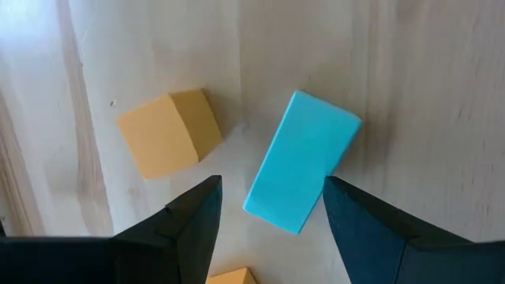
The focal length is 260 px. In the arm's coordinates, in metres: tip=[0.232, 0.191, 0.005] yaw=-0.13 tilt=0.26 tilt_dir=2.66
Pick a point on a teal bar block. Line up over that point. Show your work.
Teal bar block: at (300, 170)
Spot straight below the gripper: (278, 188)
Gap right in the image: about 0.009 m
Gap up in the image: about 0.009 m
Image right, in the arm's axes = (cos(yaw), sin(yaw)) = (cos(-0.13), sin(-0.13)) = (0.992, -0.130)
Image up, in the arm's axes = (-sin(yaw), cos(yaw)) = (0.130, 0.992)
Move = gap right * image right + gap up * image up = 0.009 * (0.992, -0.130) + 0.009 * (0.130, 0.992) = (0.010, 0.008) m
Goal = tip + move = (0.232, 0.191) + (0.010, 0.008) = (0.242, 0.199) m
Distance to move = sqrt(0.010^2 + 0.008^2) = 0.013 m
Lined up to begin with (within 0.02 m)? 0.013 < 0.02, so yes
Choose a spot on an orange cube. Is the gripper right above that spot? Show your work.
Orange cube: at (170, 132)
Spot straight below the gripper: (278, 188)
Gap right in the image: about -0.041 m
Gap up in the image: about 0.026 m
Image right, in the arm's axes = (cos(yaw), sin(yaw)) = (cos(-0.13), sin(-0.13)) = (0.992, -0.130)
Image up, in the arm's axes = (-sin(yaw), cos(yaw)) = (0.130, 0.992)
Move = gap right * image right + gap up * image up = -0.041 * (0.992, -0.130) + 0.026 * (0.130, 0.992) = (-0.037, 0.031) m
Goal = tip + move = (0.232, 0.191) + (-0.037, 0.031) = (0.195, 0.222) m
Distance to move = sqrt((-0.037)^2 + 0.031^2) = 0.048 m
Lined up (within 0.02 m)? 0.048 >= 0.02, so no
